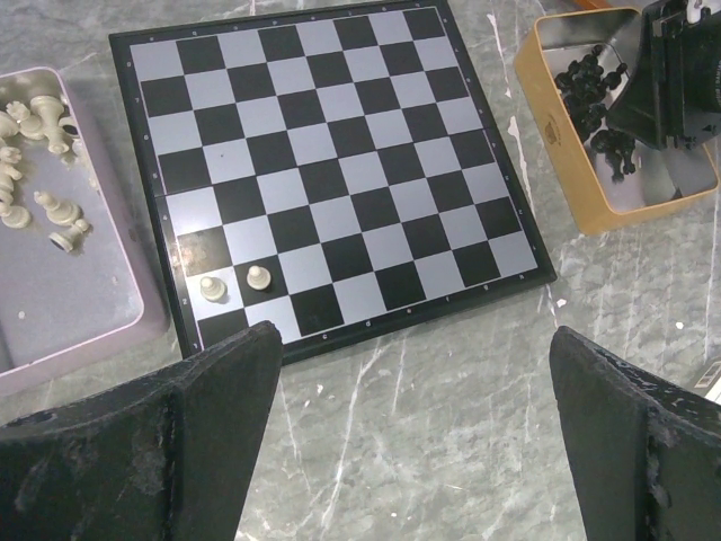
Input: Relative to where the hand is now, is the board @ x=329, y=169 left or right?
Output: The board @ x=329, y=169? left.
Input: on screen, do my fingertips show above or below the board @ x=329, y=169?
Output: The fingertips appear below the board @ x=329, y=169 in the frame.
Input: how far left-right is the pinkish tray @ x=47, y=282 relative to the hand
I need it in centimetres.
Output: Best guess: 26.1 cm to the left.
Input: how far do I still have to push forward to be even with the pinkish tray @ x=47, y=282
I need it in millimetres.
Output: 121 mm ahead.
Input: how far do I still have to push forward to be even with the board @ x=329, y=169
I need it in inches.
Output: The board @ x=329, y=169: 8.7 in.
